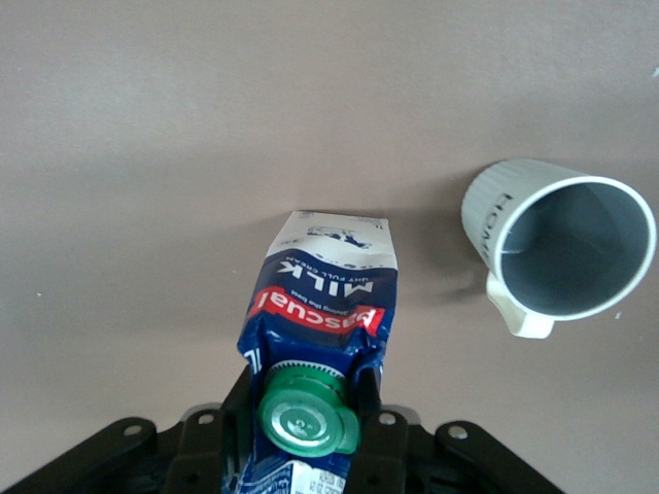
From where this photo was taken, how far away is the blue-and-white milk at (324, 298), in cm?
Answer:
Around 16.7 cm.
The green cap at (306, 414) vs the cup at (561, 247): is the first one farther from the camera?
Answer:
Nope.
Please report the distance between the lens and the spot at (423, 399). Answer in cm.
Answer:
Around 37.0 cm.
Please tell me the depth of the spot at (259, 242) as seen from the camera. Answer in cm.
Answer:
Around 32.9 cm.
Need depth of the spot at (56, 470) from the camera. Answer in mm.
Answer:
Around 93 mm.
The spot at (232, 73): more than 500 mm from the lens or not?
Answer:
Nope.
